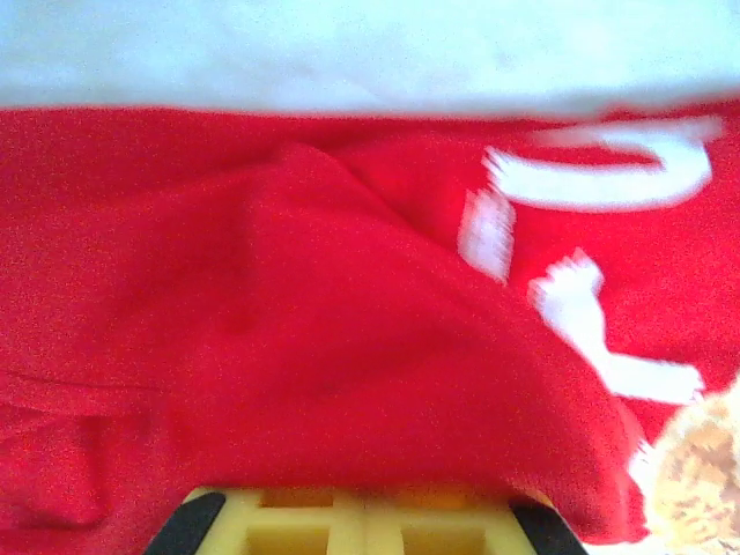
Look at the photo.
the depth at the surface at <473, 308>?
a. 6.8 centimetres b. 19.8 centimetres c. 9.7 centimetres d. 13.8 centimetres
=> c
Tell me the distance between the camera and the surface at <578, 143>.
a. 10.6 centimetres b. 5.3 centimetres
=> a
Please report the distance between the lens and the surface at <542, 137>.
a. 18.4 centimetres b. 11.6 centimetres
=> b
